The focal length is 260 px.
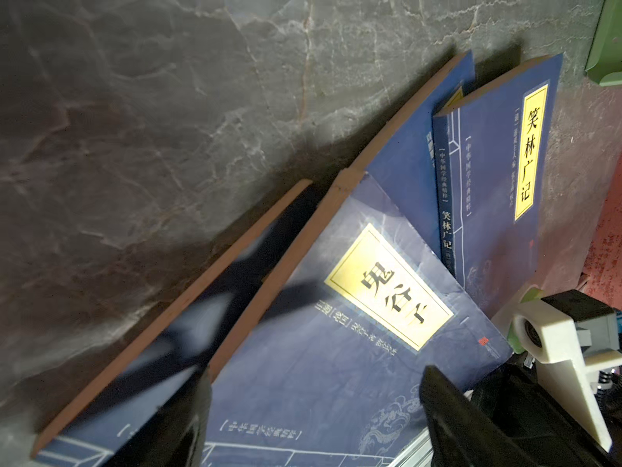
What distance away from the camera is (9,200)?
74mm

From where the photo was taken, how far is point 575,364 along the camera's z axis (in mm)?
163

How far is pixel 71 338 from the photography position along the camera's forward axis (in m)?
0.090

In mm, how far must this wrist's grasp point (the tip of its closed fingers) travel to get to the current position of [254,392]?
33

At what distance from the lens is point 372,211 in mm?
107

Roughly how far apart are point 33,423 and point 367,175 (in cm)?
14.1

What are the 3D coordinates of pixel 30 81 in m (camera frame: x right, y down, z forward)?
(-0.075, -0.038, 0.071)

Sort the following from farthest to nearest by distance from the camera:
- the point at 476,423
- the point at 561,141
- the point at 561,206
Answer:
the point at 561,206, the point at 561,141, the point at 476,423

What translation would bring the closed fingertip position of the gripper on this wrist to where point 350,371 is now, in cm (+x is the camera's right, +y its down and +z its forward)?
(1.9, 1.7, 4.2)

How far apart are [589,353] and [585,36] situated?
284mm

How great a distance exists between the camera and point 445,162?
14.7cm

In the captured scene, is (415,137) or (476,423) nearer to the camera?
(476,423)

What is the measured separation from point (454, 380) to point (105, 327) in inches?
8.21

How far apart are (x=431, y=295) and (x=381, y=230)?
0.186 feet

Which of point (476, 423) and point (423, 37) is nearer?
point (476, 423)

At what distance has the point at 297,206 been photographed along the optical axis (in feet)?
0.370

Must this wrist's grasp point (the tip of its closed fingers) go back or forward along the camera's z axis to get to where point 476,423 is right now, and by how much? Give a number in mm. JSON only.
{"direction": "back", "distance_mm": 28}

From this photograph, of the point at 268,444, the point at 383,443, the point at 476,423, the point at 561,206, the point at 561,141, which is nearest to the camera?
the point at 476,423

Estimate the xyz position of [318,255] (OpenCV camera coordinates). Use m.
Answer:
(0.003, 0.008, 0.103)

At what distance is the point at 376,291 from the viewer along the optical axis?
12.4 cm

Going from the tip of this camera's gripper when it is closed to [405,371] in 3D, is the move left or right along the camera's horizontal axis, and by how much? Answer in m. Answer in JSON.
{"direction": "right", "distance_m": 0.056}

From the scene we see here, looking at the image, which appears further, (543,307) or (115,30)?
(543,307)

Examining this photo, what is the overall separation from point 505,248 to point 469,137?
11.7 cm

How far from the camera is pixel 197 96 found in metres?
0.092

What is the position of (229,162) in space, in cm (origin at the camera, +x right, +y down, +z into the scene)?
(-3.2, -2.6, 10.3)

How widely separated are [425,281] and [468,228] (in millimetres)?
66

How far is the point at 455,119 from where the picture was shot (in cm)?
13.8
